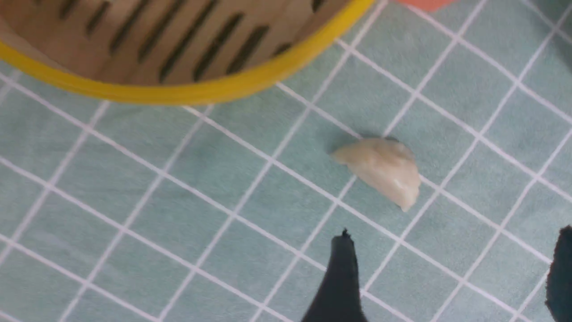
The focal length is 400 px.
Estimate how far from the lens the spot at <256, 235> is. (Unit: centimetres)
24.5 centimetres
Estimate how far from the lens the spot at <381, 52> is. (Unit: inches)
9.4 inches
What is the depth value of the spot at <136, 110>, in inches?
9.1 inches
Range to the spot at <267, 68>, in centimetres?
17.1 centimetres
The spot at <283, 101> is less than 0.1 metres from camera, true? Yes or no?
no
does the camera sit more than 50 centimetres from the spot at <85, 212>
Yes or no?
no
